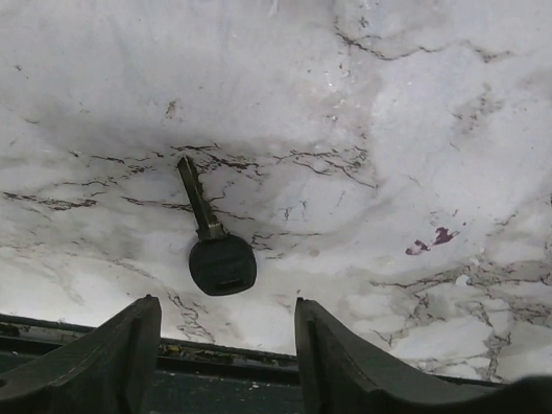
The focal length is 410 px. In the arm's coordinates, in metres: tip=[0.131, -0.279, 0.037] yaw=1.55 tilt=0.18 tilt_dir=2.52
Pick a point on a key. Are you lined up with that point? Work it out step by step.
Key: pixel (222, 261)
Spot straight below the gripper: (223, 270)
Offset right in the picture ≈ 0.000 m
Offset up in the picture ≈ 0.004 m
Picture right, in the arm's axes = (cos(yaw), sin(yaw)) = (cos(1.55), sin(1.55)) = (0.021, 1.000)
Picture up, in the arm's axes = (-sin(yaw), cos(yaw)) = (-1.000, 0.021)
Move = offset right · picture right + offset up · picture up = 0.000 · (0.021, 1.000) + 0.004 · (-1.000, 0.021) = (-0.004, 0.000) m
Goal = tip + move = (0.131, -0.279) + (-0.004, 0.000) = (0.127, -0.279) m
Length of the move = √((-0.004)² + 0.000²) = 0.004 m
Lined up (within 0.02 m)? 0.004 < 0.02, so yes
